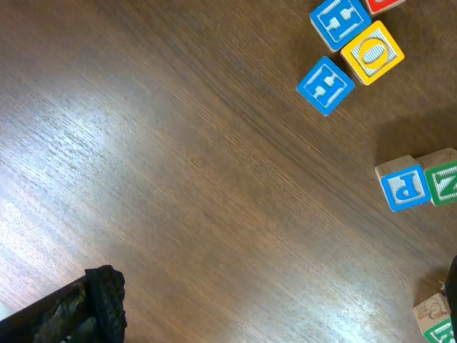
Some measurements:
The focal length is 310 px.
To grab the green-faced wooden cube near (445, 165), should the operator jog the gripper to the left or right, as seen in the camera image? Answer in JSON.
Answer:
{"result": "right"}
Looking at a transparency of this image from the side where it reads correctly, is the yellow cube near (373, 53) to the right or left? Answer in JSON.
Answer:
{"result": "right"}
Which direction, left or right, do you sweep the yellow cube near (373, 53) to get it closer to the gripper, as the camera sees it? Answer in JSON.
Answer:
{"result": "left"}
If a gradient fades the image to black at its bottom edge, which of the green-faced wooden cube near (445, 165) or the yellow cube near (373, 53) would be dimmed more? Answer in JSON.
Answer:
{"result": "the green-faced wooden cube"}
